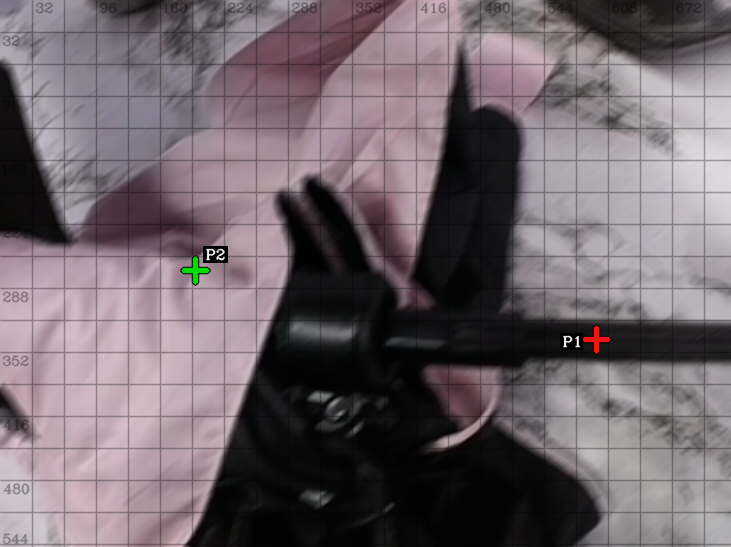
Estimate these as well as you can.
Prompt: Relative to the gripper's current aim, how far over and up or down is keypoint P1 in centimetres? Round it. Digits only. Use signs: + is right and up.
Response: [4, 4]

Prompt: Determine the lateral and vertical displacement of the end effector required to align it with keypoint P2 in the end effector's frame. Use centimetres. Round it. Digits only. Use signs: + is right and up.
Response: [-2, 5]

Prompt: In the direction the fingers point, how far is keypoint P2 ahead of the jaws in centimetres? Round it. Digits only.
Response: 2

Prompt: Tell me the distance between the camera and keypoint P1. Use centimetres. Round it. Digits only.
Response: 7

